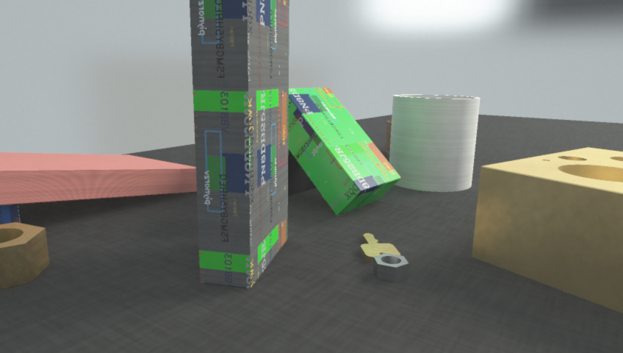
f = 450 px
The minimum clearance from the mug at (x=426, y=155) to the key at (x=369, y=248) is 141 mm.
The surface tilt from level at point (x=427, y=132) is 90 degrees.
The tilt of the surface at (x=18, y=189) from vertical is 0 degrees.
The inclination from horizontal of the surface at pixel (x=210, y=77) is 90 degrees.
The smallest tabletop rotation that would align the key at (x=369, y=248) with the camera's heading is 7 degrees.
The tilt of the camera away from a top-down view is 77 degrees.
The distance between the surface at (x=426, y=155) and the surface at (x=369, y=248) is 169 mm.
